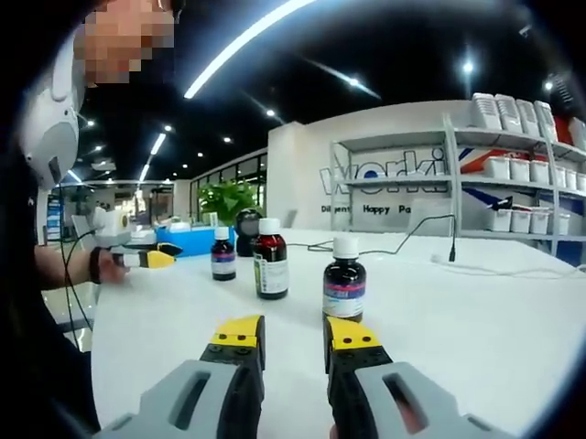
The camera is separated from the bottle at pixel (269, 249) by 257 millimetres.
Tip to tip, the bottle at pixel (269, 249) measures about 114 millimetres.
For the bottle at pixel (269, 249), the width is 45 millimetres.
